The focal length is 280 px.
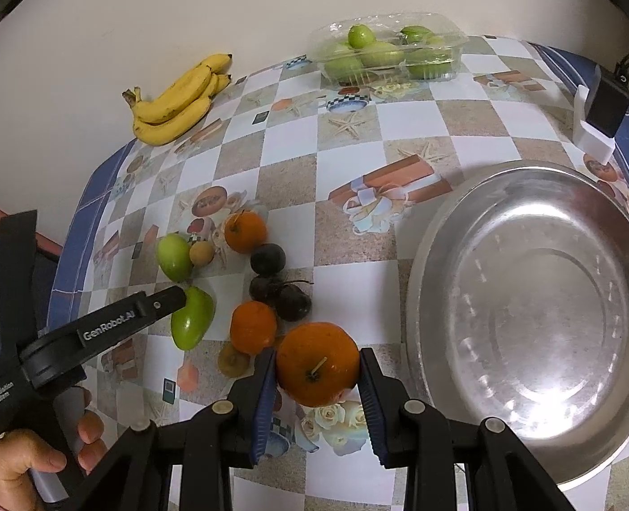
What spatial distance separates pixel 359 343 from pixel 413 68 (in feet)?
0.974

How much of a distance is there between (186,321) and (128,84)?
1.725 feet

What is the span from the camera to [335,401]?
0.103 metres

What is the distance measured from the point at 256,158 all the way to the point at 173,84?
0.281 meters

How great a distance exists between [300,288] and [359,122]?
0.183 meters

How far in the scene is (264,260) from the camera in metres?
0.211

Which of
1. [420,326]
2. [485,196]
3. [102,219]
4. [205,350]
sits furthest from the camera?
[102,219]

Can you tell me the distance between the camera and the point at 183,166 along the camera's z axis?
348mm

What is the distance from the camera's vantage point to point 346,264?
21.1 cm

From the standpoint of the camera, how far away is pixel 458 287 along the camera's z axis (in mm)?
170

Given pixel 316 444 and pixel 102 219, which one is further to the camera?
pixel 102 219

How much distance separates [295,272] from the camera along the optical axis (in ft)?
0.735

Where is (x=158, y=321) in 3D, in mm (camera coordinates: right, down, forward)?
(-171, 69, 261)

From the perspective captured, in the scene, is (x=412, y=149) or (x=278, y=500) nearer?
(x=278, y=500)

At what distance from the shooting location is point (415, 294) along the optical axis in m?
0.153

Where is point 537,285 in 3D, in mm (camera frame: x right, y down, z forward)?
(162, 17, 151)

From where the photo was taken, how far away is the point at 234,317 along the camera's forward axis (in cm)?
19.0

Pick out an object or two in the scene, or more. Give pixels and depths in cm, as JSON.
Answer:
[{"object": "small brownish fruit", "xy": [233, 360], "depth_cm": 19.1}, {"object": "orange", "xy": [316, 363], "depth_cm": 9.9}, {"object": "large steel bowl", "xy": [540, 228], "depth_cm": 16.2}, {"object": "checked tablecloth", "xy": [360, 264], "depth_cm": 20.7}]
